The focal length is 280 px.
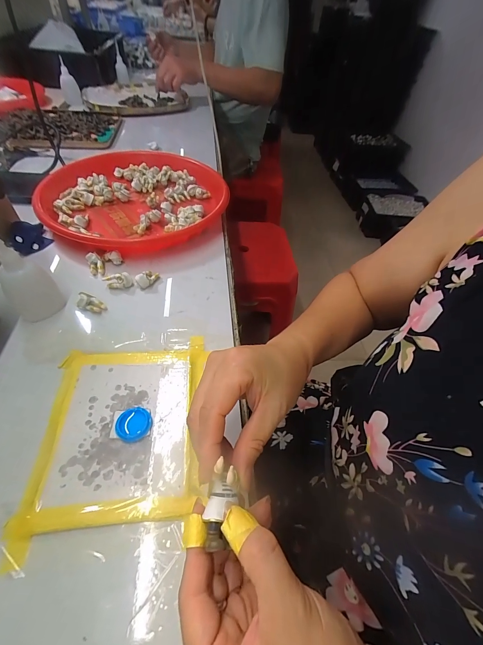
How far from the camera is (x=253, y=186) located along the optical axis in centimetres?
127.4

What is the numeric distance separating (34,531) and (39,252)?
342 millimetres

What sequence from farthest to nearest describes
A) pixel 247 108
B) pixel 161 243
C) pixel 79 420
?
pixel 247 108 → pixel 161 243 → pixel 79 420

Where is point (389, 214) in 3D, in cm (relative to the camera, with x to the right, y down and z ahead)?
(105.4, -76.6, 196.8)

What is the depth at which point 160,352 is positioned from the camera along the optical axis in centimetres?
29.9

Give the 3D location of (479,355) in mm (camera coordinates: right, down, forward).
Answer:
(143, 20, 166)

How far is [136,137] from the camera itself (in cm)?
86.7

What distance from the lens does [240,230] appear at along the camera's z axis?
85.4 centimetres

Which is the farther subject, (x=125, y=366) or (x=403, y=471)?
(x=125, y=366)

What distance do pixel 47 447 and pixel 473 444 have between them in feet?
1.013

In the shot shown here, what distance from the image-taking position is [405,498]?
188 mm

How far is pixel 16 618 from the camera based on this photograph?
177mm

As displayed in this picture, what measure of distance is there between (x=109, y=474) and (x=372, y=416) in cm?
21.6

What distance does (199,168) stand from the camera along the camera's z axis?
0.523 meters

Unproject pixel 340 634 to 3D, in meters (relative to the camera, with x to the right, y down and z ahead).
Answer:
(0.045, 0.140, 0.125)

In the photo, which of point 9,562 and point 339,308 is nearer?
point 9,562

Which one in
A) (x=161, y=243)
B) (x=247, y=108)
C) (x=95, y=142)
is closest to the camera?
(x=161, y=243)

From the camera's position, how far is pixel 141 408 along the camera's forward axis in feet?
0.841

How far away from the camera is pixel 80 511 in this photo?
20.6 centimetres

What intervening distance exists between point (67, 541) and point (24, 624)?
45 mm

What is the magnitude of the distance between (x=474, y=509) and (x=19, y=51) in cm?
170.8

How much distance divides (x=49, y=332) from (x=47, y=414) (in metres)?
0.096

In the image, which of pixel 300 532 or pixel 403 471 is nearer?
pixel 403 471
